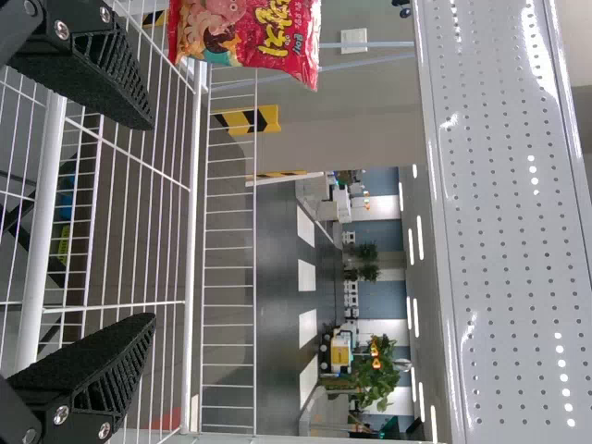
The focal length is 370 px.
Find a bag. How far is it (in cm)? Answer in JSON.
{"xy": [250, 32], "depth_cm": 51.0}
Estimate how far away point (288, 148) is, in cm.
190.8
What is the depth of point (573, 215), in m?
0.454
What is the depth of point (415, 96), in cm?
156.1
